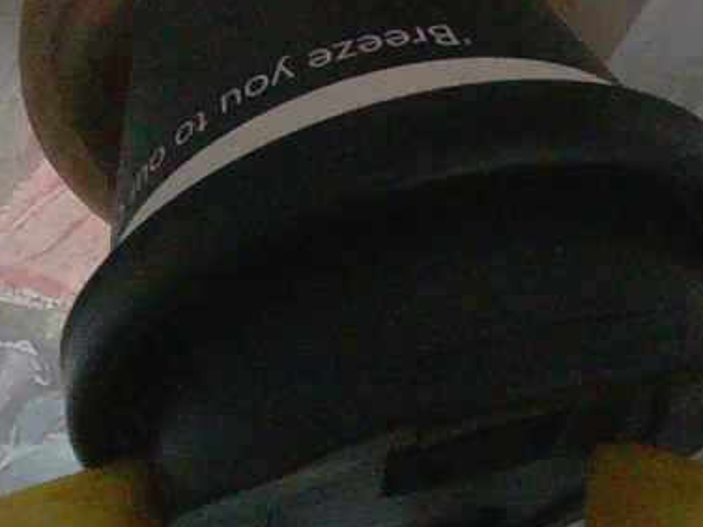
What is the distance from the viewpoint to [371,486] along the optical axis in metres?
0.081

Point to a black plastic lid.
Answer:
(429,320)

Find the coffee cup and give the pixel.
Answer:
[356, 131]

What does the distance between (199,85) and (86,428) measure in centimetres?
4.1

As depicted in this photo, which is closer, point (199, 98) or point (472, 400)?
point (472, 400)

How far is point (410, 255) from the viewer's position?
0.067 meters

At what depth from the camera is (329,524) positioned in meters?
0.090

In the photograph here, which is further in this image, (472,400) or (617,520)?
(617,520)

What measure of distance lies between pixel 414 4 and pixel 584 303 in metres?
0.040

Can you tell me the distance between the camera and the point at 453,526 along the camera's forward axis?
101 mm

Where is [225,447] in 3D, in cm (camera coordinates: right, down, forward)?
(-1.2, 1.7, 7.0)

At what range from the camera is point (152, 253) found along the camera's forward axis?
0.070 metres

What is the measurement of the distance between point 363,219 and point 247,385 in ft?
0.063

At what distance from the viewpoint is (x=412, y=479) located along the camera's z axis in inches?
3.24

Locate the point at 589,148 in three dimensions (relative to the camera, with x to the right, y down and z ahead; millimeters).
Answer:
(22, -11, 66)

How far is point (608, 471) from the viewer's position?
86mm

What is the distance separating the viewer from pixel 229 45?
8.5 cm

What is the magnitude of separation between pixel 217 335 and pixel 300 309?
1.0 centimetres
